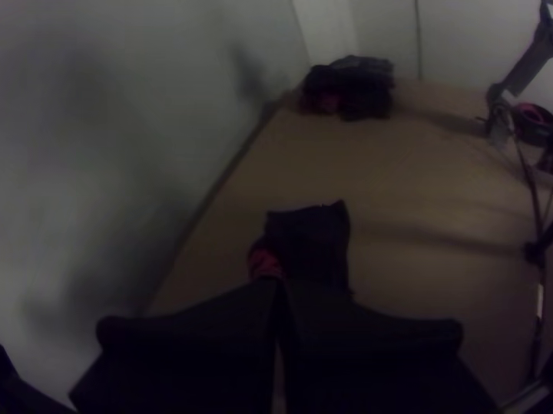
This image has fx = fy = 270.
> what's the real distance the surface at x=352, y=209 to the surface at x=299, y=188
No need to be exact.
14cm
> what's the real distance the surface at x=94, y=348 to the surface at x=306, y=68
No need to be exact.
141cm
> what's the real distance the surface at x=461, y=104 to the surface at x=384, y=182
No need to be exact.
42cm
